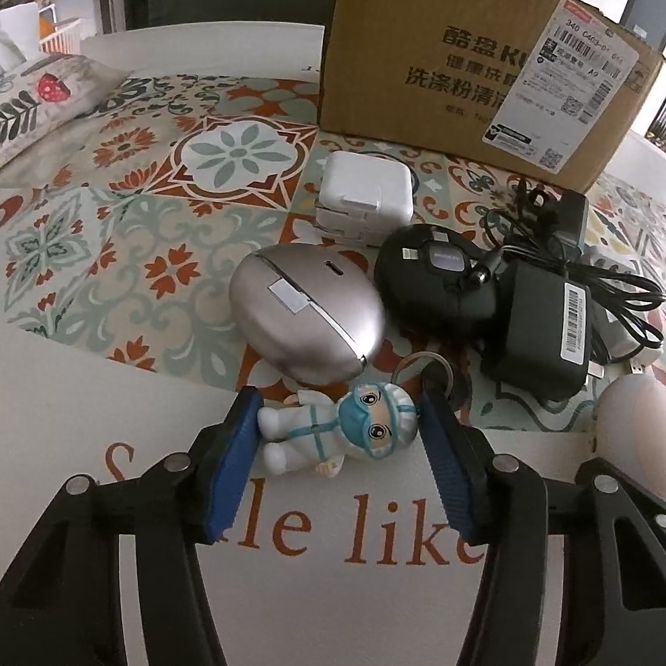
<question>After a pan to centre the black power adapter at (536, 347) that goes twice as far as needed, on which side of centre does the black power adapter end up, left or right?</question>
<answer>left</answer>
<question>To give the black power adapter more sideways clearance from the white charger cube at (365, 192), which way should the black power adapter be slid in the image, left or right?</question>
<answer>right</answer>
